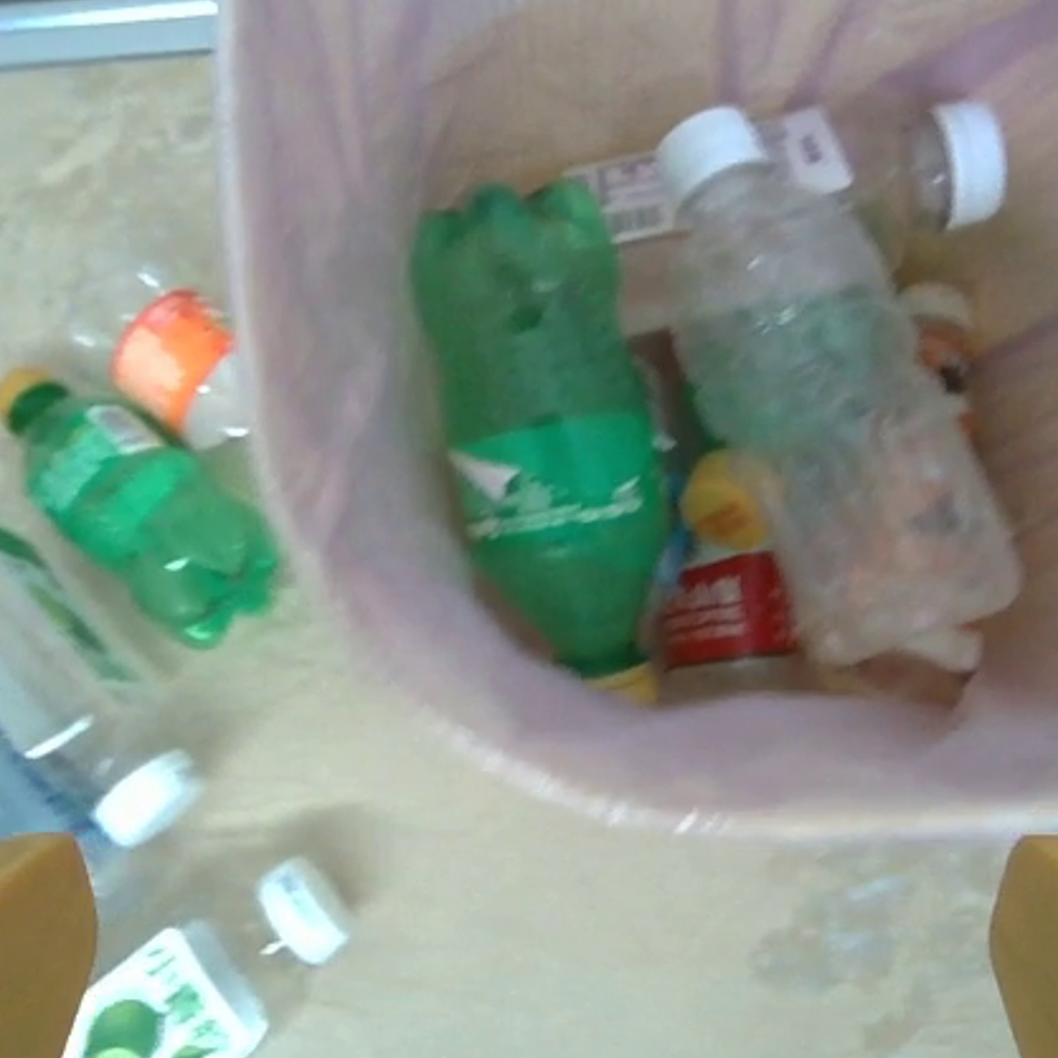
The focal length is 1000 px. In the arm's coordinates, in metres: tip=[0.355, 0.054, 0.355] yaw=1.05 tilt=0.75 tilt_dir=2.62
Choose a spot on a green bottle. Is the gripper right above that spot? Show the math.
Green bottle: pixel (541, 427)
Going straight down, the gripper lands at: (551, 829)
Offset right in the image ≈ -0.002 m
Offset up in the image ≈ 0.110 m
Image right, in the arm's axes = (cos(yaw), sin(yaw)) = (cos(1.05), sin(1.05)) = (0.498, 0.867)
Image up, in the arm's axes = (-sin(yaw), cos(yaw)) = (-0.867, 0.498)
Move = offset right × image right + offset up × image up = -0.002 × (0.498, 0.867) + 0.110 × (-0.867, 0.498) = (-0.096, 0.053) m
New position = tip + move = (0.355, 0.054) + (-0.096, 0.053) = (0.259, 0.107) m
Distance to move = √((-0.096)² + 0.053²) = 0.110 m
Lined up (within 0.02 m)? 0.110 ≥ 0.02, so no
